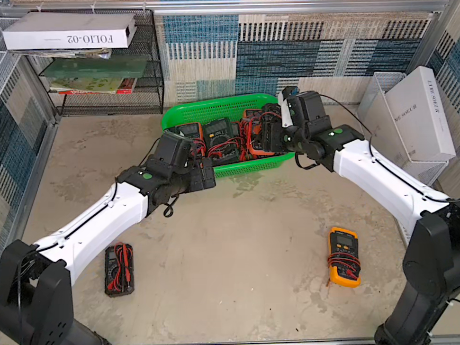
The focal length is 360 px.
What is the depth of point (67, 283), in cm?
43.4
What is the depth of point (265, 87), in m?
1.215
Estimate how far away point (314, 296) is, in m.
0.848
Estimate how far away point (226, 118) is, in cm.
110.0
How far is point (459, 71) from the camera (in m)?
0.957
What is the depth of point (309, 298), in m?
0.846
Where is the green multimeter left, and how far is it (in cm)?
(221, 149), 99.9 cm
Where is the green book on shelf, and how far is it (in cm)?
(82, 66), 101.0 cm
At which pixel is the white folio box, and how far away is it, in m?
(52, 30), 0.802 m
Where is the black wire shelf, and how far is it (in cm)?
(129, 79), 106.6 cm
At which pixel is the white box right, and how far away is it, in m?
(416, 106), 0.952 m
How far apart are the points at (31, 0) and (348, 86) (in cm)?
99.4
